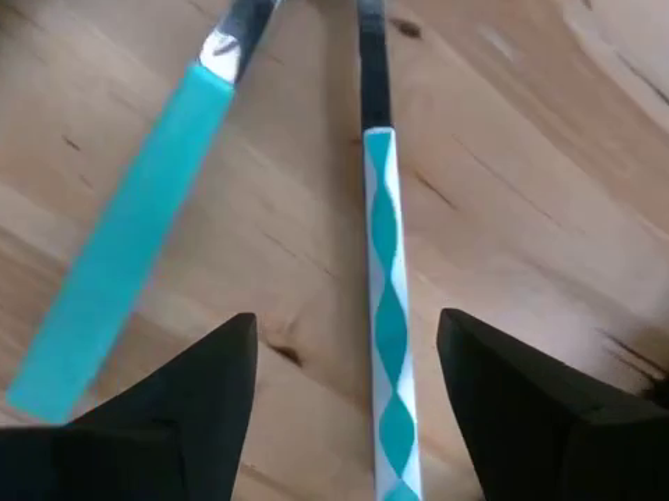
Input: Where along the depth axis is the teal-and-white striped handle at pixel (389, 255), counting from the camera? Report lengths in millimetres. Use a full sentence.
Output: The distance from the camera to the teal-and-white striped handle at pixel (389, 255) comes out to 113 millimeters.
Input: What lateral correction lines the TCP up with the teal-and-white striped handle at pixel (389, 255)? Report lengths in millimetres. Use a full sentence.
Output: Measured left/right from the fingertips, the teal-and-white striped handle at pixel (389, 255) sits 11 millimeters to the right.
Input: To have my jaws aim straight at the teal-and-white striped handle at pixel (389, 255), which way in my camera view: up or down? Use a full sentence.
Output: In the gripper's camera frame, the direction toward the teal-and-white striped handle at pixel (389, 255) is up.
